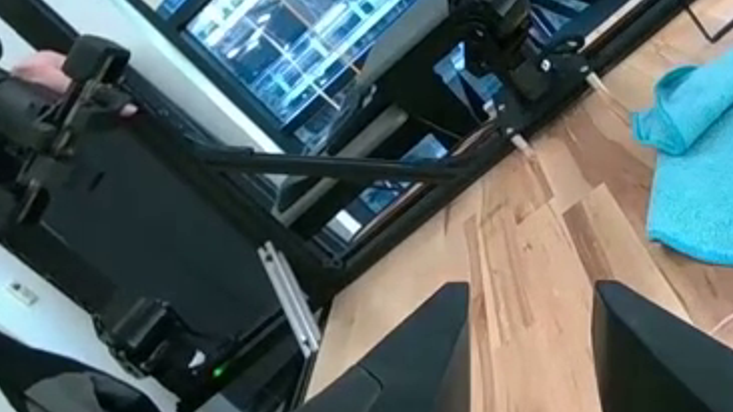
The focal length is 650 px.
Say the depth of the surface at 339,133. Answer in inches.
about 46.8 inches
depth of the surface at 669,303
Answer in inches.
about 14.0 inches
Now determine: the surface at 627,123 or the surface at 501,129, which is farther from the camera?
the surface at 501,129
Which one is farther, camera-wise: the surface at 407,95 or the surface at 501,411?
the surface at 407,95
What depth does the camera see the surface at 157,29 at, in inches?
about 124.9 inches
